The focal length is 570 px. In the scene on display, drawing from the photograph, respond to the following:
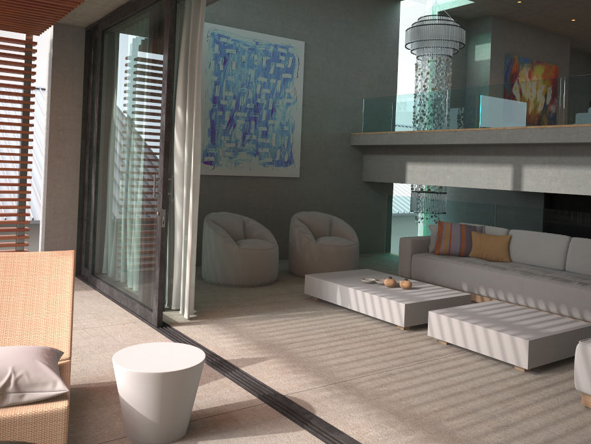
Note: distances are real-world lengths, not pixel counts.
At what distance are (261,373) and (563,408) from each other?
6.15 feet

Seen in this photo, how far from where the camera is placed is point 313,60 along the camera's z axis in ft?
28.3

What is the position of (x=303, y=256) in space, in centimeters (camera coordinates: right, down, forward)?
(10, 42, 728)

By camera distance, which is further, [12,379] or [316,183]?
[316,183]

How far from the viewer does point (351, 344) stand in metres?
4.69

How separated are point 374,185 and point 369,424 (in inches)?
261

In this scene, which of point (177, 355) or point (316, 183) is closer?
point (177, 355)

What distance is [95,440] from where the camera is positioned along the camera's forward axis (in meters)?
2.99

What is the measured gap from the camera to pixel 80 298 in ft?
19.2

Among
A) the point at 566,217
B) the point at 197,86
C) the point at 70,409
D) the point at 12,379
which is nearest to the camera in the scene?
the point at 12,379

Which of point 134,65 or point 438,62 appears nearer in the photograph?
point 134,65

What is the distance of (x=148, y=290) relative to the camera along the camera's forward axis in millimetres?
5092

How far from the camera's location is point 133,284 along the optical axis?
5391 mm

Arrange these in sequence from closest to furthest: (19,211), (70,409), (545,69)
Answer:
1. (70,409)
2. (19,211)
3. (545,69)

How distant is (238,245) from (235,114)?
7.04 ft

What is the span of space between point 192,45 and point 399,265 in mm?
3713

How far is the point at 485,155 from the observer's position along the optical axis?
7.50m

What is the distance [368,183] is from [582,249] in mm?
3987

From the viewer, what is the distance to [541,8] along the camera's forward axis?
9.68 meters

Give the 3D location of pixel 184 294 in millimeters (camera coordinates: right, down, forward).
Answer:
(-1007, 654, 5311)

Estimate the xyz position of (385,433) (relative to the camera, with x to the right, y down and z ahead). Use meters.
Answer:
(0.48, 1.11, 3.17)

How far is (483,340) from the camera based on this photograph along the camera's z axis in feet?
14.4

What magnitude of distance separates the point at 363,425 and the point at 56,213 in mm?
4826
